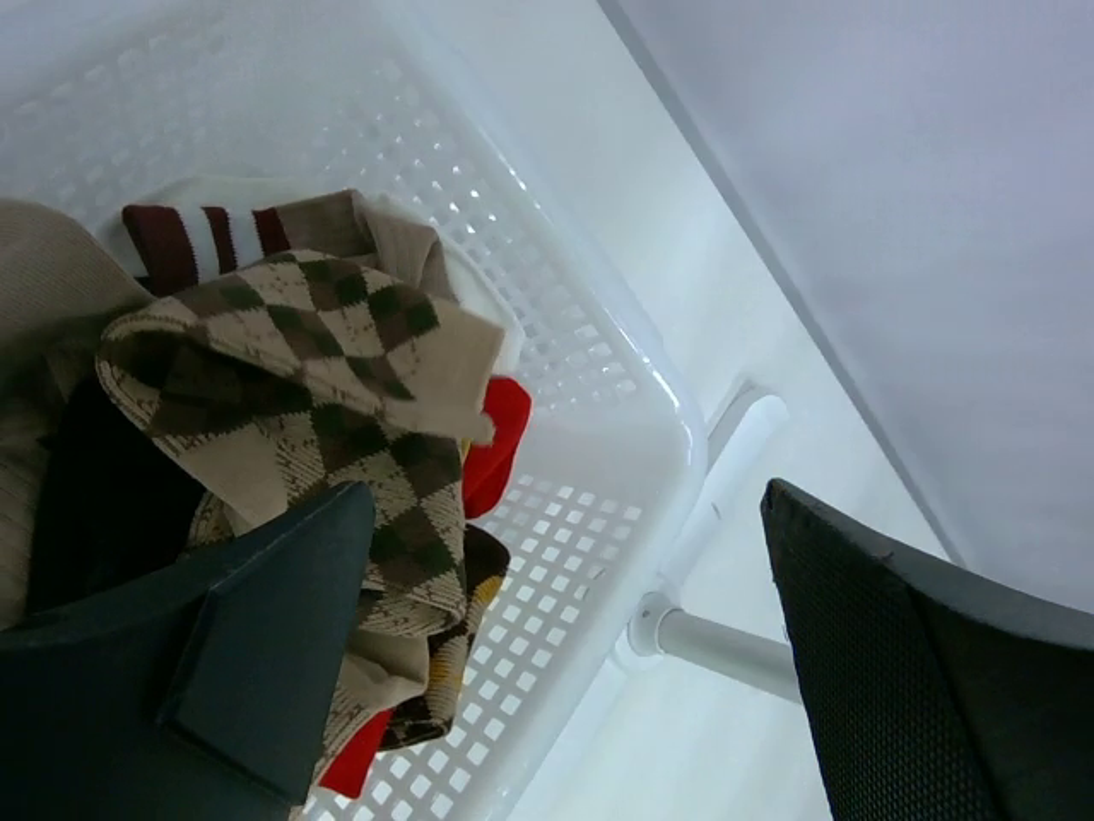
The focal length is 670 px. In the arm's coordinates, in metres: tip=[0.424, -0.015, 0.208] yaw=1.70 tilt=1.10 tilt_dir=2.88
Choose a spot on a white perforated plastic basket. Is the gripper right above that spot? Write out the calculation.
White perforated plastic basket: pixel (332, 127)
Going straight down, the gripper lands at: (388, 490)
Error right in the image ≈ -0.018 m
Error up in the image ≈ 0.133 m
Image right, in the arm's axes = (cos(yaw), sin(yaw)) = (cos(1.70), sin(1.70)) = (-0.129, 0.992)
Image up, in the arm's axes = (-sin(yaw), cos(yaw)) = (-0.992, -0.129)
Move = error right × image right + error up × image up = -0.018 × (-0.129, 0.992) + 0.133 × (-0.992, -0.129) = (-0.130, -0.035) m
New position = tip + move = (0.424, -0.015) + (-0.130, -0.035) = (0.294, -0.050) m
Length of the move = √((-0.130)² + (-0.035)²) = 0.135 m
Lined up (within 0.02 m)? 0.135 ≥ 0.02, so no
